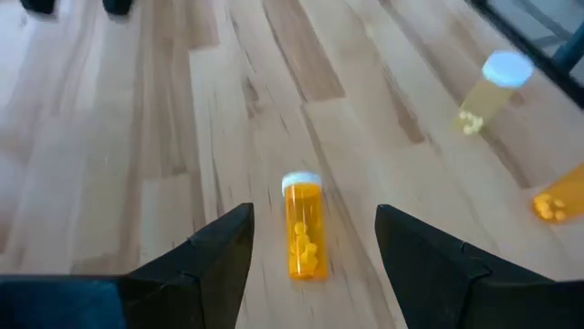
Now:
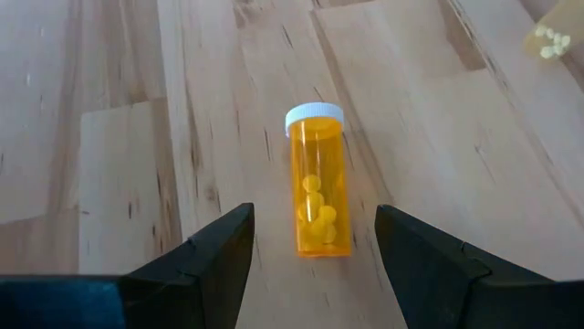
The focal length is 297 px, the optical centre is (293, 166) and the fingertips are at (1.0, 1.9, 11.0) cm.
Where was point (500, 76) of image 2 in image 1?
[436, 146]
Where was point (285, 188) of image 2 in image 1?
[281, 232]
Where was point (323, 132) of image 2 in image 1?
[307, 191]
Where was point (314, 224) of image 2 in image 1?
[301, 256]
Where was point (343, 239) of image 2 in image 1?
[323, 267]
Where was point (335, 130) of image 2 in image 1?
[316, 190]
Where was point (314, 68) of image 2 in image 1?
[302, 146]
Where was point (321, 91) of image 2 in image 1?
[307, 163]
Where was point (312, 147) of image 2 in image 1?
[299, 203]
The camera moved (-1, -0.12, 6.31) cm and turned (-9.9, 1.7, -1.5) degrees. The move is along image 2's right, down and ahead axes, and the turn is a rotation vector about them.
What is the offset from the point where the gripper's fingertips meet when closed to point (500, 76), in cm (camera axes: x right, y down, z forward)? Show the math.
Same point in image 1: (436, 146)
Lens distortion: small
With the camera's turn undone = (436, 146) rotated by (9.9, -1.7, 1.5) degrees = (430, 98)
Parallax in x = 430 - 500 = -70 px
Pixels from centre = 430 - 293 = 137 px
Depth = (focal length * move right - pixels from centre * move ahead) / parallax = (297 * (-1) - 137 * 6.31) / (-70) = (-297 - 864.47) / (-70) = -1161.47 / (-70) = 16.6 cm
Right of the camera = (x - centre x) * depth / focal length = (500 - 293) * 16.6 / 297 = 11.6 cm
Down from the camera = (y - centre y) * depth / focal length = (76 - 166) * 16.6 / 297 = -5.0 cm
Offset = (right, down, depth) - fingertips = (11.6, -5.0, 16.6) - (1.0, 1.9, 11.0) = (10.6, -6.9, 5.6) cm
Between the fingers? no
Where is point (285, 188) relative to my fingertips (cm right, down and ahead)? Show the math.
Same point in image 1: (281, 232)
Lens distortion: small, but the shift is too small to rely on once the turn is undone
Depth ≈ 13.8 cm
Right of the camera = (x - centre x) * depth / focal length = (285 - 293) * 13.8 / 297 = -0.4 cm
Down from the camera = (y - centre y) * depth / focal length = (188 - 166) * 13.8 / 297 = 1.0 cm
Offset = (right, down, depth) - fingertips = (-0.4, 1.0, 13.8) - (1.0, 1.9, 11.0) = (-1.4, -0.9, 2.8) cm
Between the fingers? no
